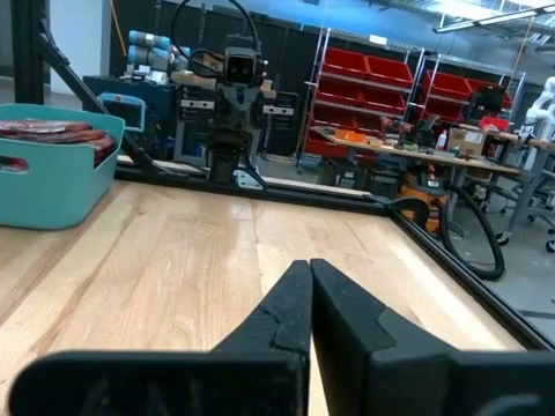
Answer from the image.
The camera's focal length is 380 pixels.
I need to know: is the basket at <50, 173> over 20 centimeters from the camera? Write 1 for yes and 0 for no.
1
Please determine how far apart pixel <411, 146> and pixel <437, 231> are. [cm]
79.3 centimeters
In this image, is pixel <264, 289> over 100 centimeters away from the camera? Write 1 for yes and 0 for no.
0
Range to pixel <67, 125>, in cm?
53.3 centimeters
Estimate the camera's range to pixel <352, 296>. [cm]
8.0 centimeters
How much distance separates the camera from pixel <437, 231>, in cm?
298.7 centimeters
